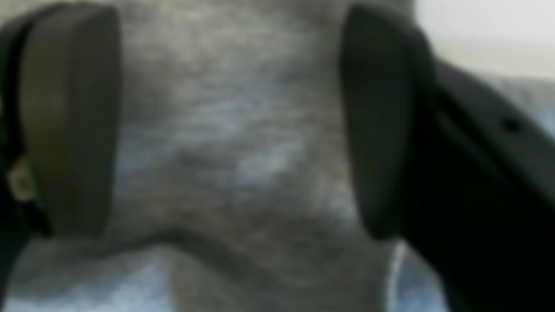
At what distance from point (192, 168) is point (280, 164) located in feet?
0.06

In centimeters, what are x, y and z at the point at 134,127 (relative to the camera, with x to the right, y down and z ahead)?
(-3.1, -0.6, 11.6)

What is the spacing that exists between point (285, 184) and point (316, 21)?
0.03 meters

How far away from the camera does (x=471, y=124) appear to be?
3.13 inches

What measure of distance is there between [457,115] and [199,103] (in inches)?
2.10

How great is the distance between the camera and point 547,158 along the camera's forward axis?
73 mm

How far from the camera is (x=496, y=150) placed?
7.5cm

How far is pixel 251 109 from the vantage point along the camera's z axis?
0.376 feet

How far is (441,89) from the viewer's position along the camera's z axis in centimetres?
8.5

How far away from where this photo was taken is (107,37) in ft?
0.33

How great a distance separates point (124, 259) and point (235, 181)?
0.03 meters

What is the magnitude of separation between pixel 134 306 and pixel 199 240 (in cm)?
1.8

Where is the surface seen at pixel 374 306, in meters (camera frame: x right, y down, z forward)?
(0.018, 0.028, 0.115)

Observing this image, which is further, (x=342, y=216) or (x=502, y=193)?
(x=342, y=216)

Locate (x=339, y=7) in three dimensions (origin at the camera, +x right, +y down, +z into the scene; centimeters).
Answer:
(1.3, -3.1, 11.4)

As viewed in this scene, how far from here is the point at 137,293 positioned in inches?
4.58

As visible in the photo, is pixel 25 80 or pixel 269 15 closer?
pixel 25 80

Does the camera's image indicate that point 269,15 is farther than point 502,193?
Yes

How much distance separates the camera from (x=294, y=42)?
114 millimetres

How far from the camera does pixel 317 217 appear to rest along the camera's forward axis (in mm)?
115

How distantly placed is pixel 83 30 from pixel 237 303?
2.46 inches
